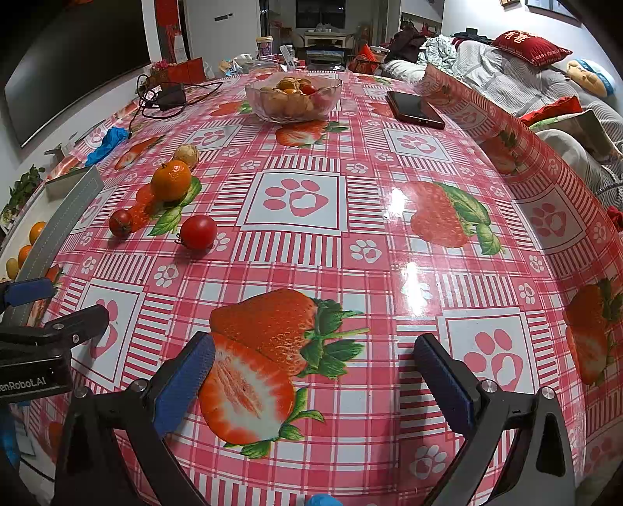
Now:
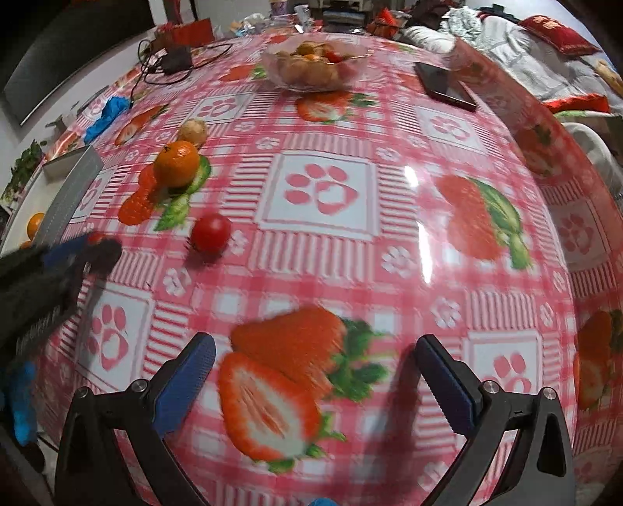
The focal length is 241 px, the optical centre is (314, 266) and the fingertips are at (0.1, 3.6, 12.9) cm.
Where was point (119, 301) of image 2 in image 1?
[112, 295]
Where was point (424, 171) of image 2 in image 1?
[391, 179]
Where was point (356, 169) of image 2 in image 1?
[327, 181]
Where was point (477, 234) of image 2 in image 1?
[443, 226]
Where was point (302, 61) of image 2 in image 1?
[282, 94]
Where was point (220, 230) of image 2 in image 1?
[207, 229]
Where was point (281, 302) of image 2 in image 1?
[258, 288]
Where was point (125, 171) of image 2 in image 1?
[124, 189]
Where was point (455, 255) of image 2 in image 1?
[422, 245]
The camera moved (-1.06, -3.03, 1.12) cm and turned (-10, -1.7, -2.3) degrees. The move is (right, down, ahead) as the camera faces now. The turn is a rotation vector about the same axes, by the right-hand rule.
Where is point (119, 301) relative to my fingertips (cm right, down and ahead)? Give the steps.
Same point in image 1: (112, 295)
Lens distortion: noticeable, but triangulation still works here
Without the rotation = (112, 295) rotated by (10, 1.7, 2.3) degrees = (124, 245)
Shift in y = 245 - 301 = -56 px
Pixels from centre = 245 - 266 = -21 px
Depth = (focal length * move down - pixels from centre * move ahead) / shift = (241 * (-3.03) - (-21) * 1.12) / (-56) = (-730.23 - (-23.52)) / (-56) = -706.71 / (-56) = 12.6 cm
Right of the camera: about -13.6 cm
Down from the camera: about 2.5 cm
Offset = (right, down, depth) - fingertips = (-13.6, 2.5, 12.6) - (0.1, 3.6, 12.9) = (-13.7, -1.1, -0.3) cm
Between the fingers? no
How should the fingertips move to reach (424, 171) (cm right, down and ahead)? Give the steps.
Same point in image 1: (391, 179)
Lens distortion: too large to triangulate
Depth: about 16.1 cm
Right of the camera: about 8.5 cm
Down from the camera: about -7.3 cm
Offset = (right, down, depth) - fingertips = (8.5, -7.3, 16.1) - (0.1, 3.6, 12.9) = (8.4, -10.9, 3.2) cm
Between the fingers? no
